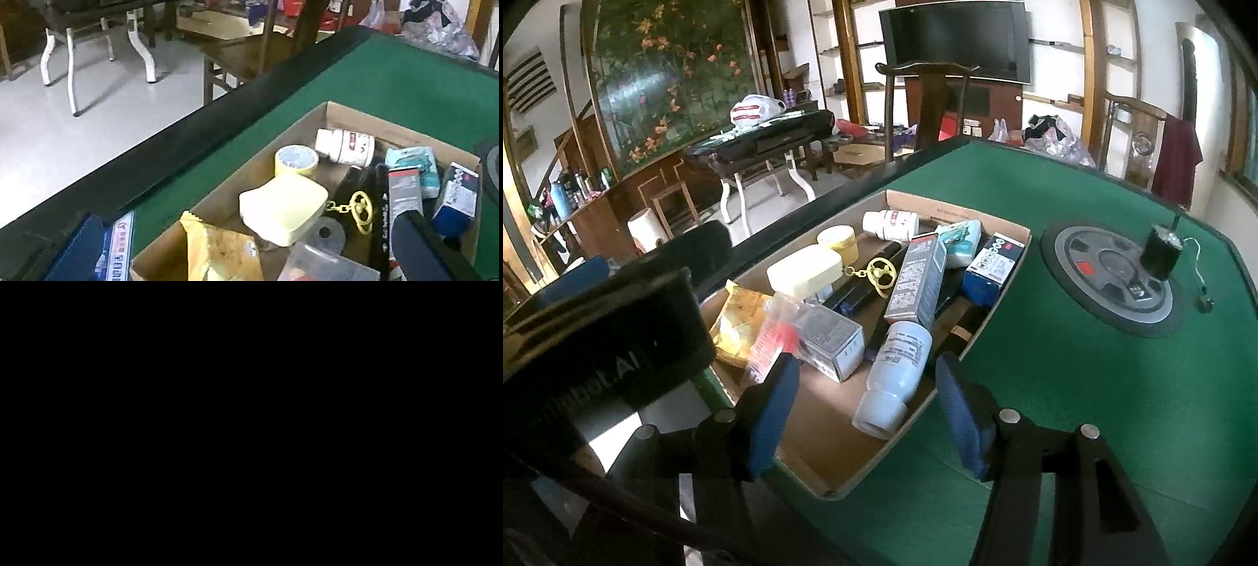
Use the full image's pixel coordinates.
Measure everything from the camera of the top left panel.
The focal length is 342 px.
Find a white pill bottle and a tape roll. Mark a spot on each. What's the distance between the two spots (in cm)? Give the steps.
White pill bottle: pixel (346, 147), depth ≈ 31.4 cm
Tape roll: pixel (296, 163), depth ≈ 28.1 cm
Gap in the image plane ≈ 5.4 cm
Depth gap = 31.4 − 28.1 = 3.3 cm
Total distance = √(gap in the image plane² + depth gap²) = √(5.4² + 3.3²) = 6.3 cm
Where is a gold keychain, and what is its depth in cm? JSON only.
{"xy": [357, 210], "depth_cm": 25.1}
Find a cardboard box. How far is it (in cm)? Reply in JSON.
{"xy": [226, 197], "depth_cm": 25.9}
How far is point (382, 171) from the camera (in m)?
0.285
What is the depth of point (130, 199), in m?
0.276
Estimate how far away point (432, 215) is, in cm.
25.2
